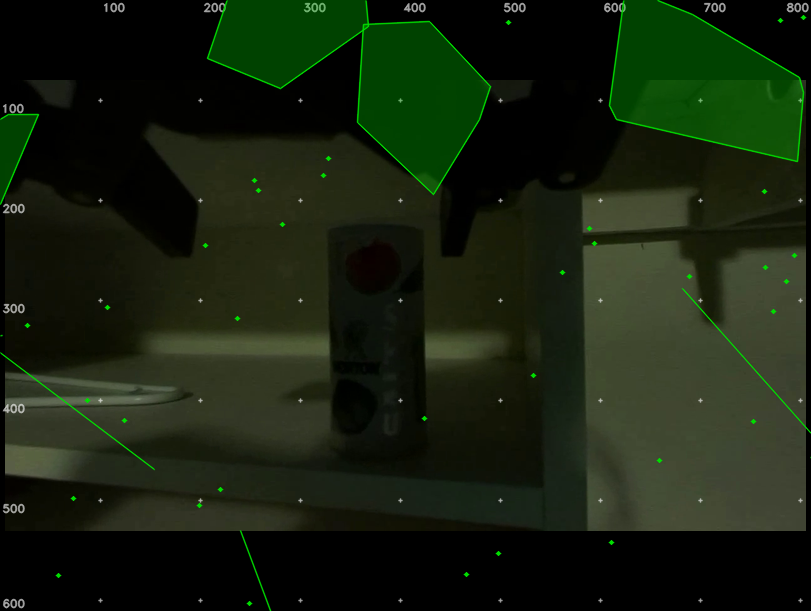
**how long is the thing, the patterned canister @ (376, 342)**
8.9 centimetres

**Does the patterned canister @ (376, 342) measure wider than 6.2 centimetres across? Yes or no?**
no

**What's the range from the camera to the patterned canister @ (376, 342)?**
17.6 centimetres

